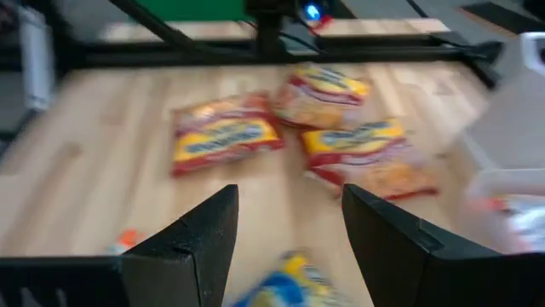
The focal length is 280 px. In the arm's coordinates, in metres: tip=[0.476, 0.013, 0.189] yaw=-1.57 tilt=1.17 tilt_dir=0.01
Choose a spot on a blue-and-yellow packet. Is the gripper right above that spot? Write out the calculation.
Blue-and-yellow packet: pixel (285, 284)
Spot straight below the gripper: below the picture
Error right in the picture ≈ -0.003 m
Error up in the picture ≈ 0.023 m
Picture right, in the arm's axes = (cos(yaw), sin(yaw)) = (cos(-1.57), sin(-1.57)) = (0.001, -1.000)
Picture up, in the arm's axes = (-sin(yaw), cos(yaw)) = (1.000, 0.001)
Move = error right · picture right + error up · picture up = -0.003 · (0.001, -1.000) + 0.023 · (1.000, 0.001) = (0.023, 0.003) m
New position = tip + move = (0.476, 0.013) + (0.023, 0.003) = (0.499, 0.016) m
Length of the move = √(0.023² + 0.003²) = 0.023 m
Lined up (within 0.02 m)? 0.023 ≥ 0.02, so no
